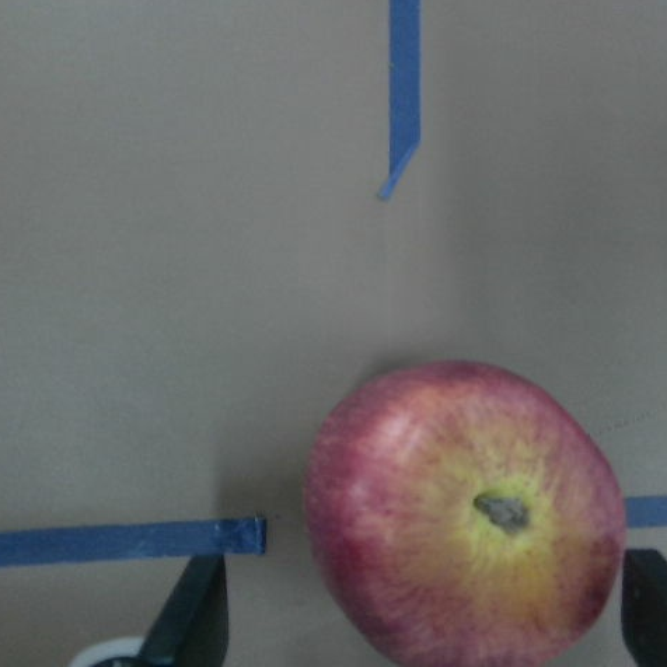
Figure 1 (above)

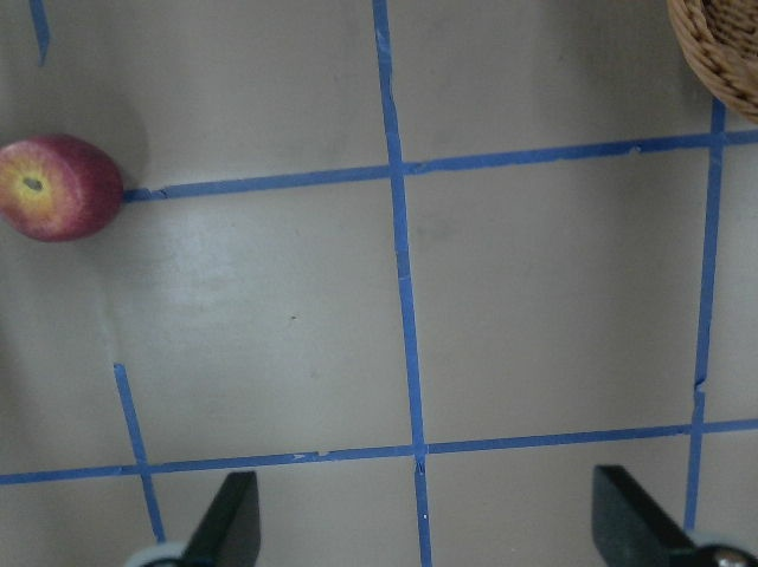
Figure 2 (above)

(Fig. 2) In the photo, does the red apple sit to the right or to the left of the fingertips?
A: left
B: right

A

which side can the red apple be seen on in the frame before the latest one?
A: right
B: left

A

